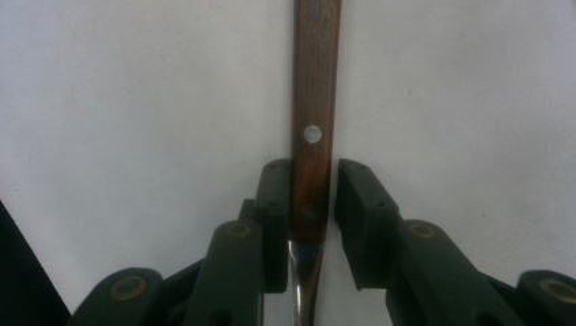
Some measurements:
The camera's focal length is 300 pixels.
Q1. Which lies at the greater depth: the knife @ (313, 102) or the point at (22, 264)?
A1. point at (22, 264)

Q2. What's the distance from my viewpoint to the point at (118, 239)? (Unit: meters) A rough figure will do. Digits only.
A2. 0.11

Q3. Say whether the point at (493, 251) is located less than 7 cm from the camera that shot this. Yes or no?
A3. No

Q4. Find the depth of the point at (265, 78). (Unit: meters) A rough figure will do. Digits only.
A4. 0.11

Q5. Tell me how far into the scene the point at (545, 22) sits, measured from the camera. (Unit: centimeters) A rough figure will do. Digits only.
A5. 11

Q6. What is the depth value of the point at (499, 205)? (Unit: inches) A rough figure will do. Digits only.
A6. 4

